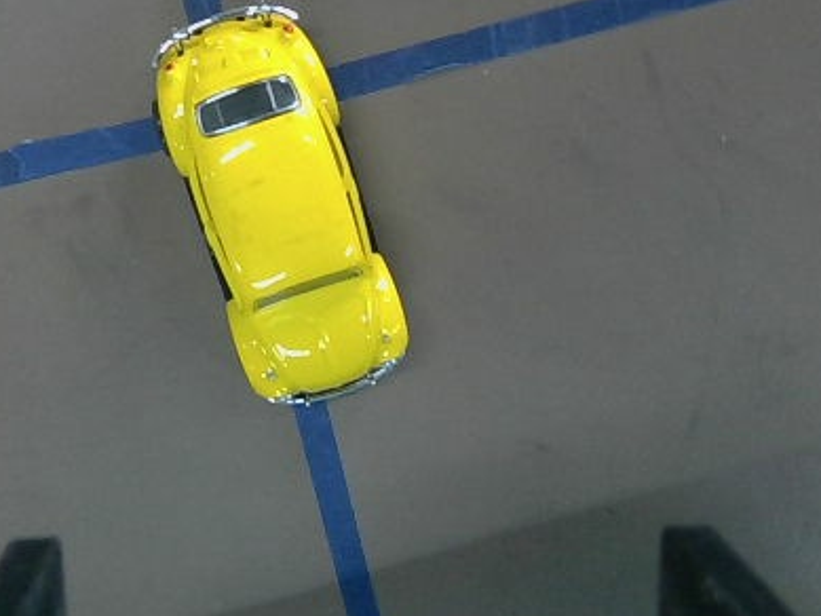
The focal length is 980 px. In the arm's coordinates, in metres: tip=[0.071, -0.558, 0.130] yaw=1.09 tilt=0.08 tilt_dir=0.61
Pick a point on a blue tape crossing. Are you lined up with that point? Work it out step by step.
Blue tape crossing: at (115, 142)
Spot straight below the gripper: (301, 362)
Error right in the picture ≈ -0.049 m
Error up in the picture ≈ 0.057 m
Picture right, in the arm's axes = (cos(yaw), sin(yaw)) = (cos(1.09), sin(1.09)) = (0.462, 0.887)
Picture up, in the arm's axes = (-sin(yaw), cos(yaw)) = (-0.887, 0.462)
Move = error right · picture right + error up · picture up = -0.049 · (0.462, 0.887) + 0.057 · (-0.887, 0.462) = (-0.073, -0.017) m
New position = tip + move = (0.071, -0.558) + (-0.073, -0.017) = (-0.002, -0.575) m
Length of the move = √((-0.073)² + (-0.017)²) = 0.075 m
Lined up (within 0.02 m)? 0.075 ≥ 0.02, so no
